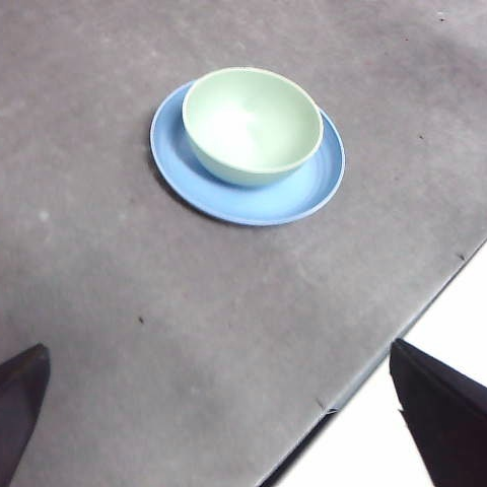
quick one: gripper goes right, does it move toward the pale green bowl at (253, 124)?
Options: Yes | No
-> Yes
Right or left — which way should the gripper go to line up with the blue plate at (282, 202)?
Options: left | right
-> right
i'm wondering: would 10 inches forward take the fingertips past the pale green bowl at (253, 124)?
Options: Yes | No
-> No
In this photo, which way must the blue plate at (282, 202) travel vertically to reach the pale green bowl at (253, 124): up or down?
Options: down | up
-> up
